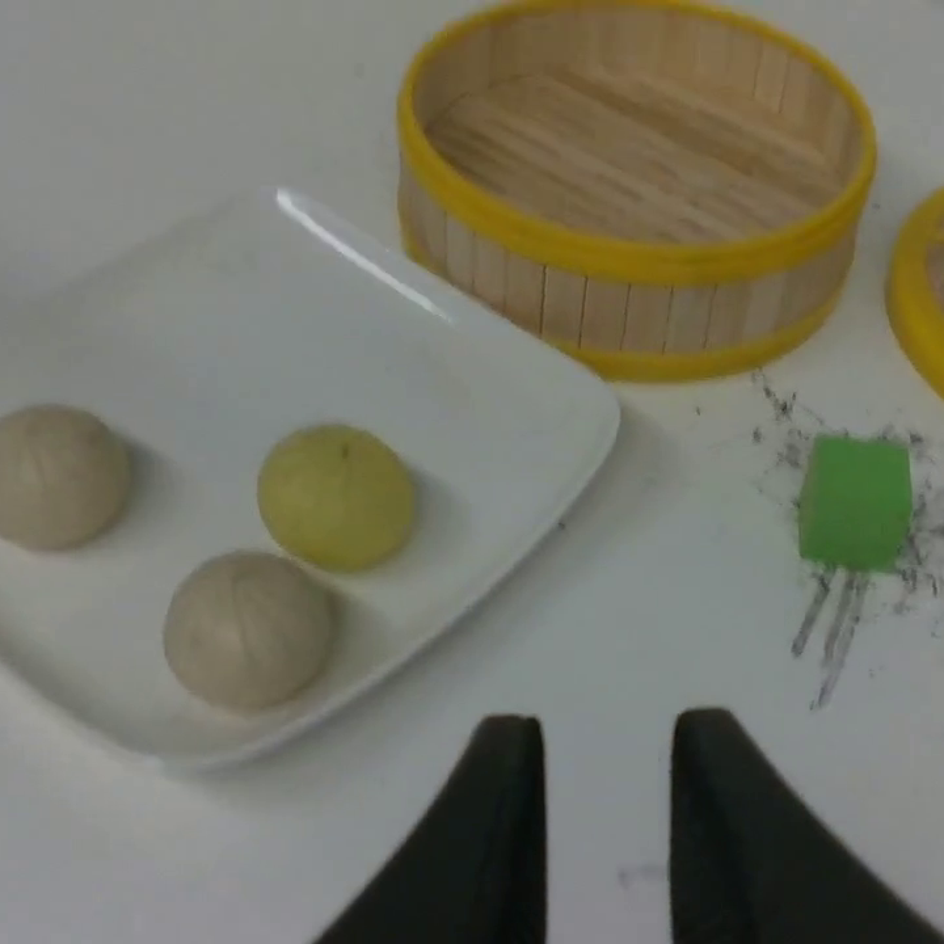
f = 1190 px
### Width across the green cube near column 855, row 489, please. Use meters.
0.040 meters

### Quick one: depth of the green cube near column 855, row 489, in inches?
17.3 inches

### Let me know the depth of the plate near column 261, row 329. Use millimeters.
521 millimeters

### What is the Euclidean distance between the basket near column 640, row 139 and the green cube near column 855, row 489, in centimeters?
25.1 centimeters

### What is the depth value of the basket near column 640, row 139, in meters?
0.602 meters

